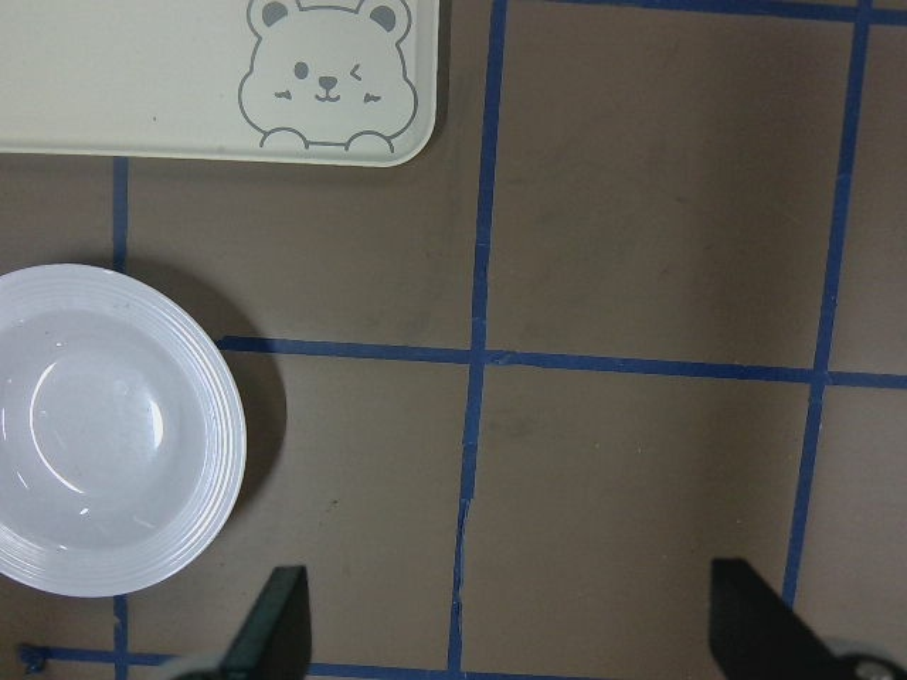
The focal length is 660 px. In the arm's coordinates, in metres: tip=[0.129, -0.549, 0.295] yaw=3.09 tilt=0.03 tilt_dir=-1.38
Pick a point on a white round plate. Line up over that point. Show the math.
White round plate: pixel (124, 424)
Going straight down, the gripper lands at: (478, 394)
Error right in the picture ≈ -0.244 m
Error up in the picture ≈ -0.016 m
Picture right, in the arm's axes = (cos(yaw), sin(yaw)) = (cos(3.09), sin(3.09)) = (-0.999, 0.052)
Picture up, in the arm's axes = (-sin(yaw), cos(yaw)) = (-0.052, -0.999)
Move = error right · picture right + error up · picture up = -0.244 · (-0.999, 0.052) + (-0.016) · (-0.052, -0.999) = (0.245, 0.003) m
Goal = tip + move = (0.129, -0.549) + (0.245, 0.003) = (0.374, -0.546) m
Length of the move = √(0.245² + 0.003²) = 0.245 m
Already lined up (within 0.02 m)? 0.245 ≥ 0.02, so no
